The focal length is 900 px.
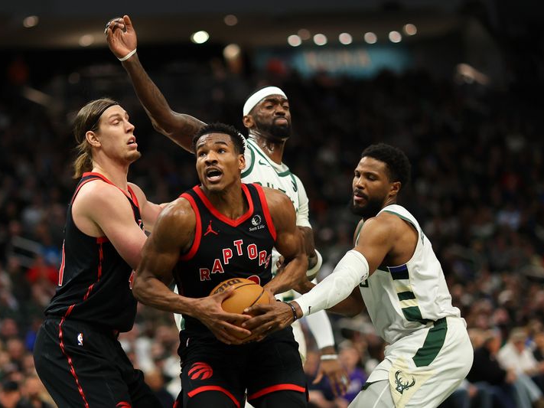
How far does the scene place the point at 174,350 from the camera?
1232cm

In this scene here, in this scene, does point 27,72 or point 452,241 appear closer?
point 452,241

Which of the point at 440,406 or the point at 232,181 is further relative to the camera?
the point at 440,406

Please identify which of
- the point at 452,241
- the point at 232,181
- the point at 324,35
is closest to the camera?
the point at 232,181

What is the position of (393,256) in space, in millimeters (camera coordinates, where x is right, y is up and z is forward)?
(758, -324, 5591)

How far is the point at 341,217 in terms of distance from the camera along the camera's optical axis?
19.1 meters

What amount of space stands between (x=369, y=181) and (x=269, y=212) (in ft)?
3.34

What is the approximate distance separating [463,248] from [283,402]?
1471 centimetres

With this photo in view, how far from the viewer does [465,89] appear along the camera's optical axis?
1076 inches

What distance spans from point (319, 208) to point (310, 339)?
20.2 ft

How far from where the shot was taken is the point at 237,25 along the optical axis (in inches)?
1007

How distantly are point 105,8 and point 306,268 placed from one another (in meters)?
17.1

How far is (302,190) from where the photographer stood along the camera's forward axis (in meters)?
6.76

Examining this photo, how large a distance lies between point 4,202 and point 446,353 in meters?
12.9

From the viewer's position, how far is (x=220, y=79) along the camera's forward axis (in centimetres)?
2466

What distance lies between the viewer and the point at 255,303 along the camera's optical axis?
4.78 metres

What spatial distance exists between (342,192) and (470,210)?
290 cm

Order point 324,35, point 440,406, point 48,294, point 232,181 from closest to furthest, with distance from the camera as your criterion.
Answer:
point 232,181, point 440,406, point 48,294, point 324,35

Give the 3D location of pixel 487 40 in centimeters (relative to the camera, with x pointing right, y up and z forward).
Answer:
(648, 492, 2698)

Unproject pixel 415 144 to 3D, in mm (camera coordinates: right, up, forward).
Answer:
(3704, 1537, 23122)

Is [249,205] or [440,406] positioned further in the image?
[440,406]

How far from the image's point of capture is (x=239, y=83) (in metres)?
24.6

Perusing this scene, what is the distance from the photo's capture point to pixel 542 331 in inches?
547
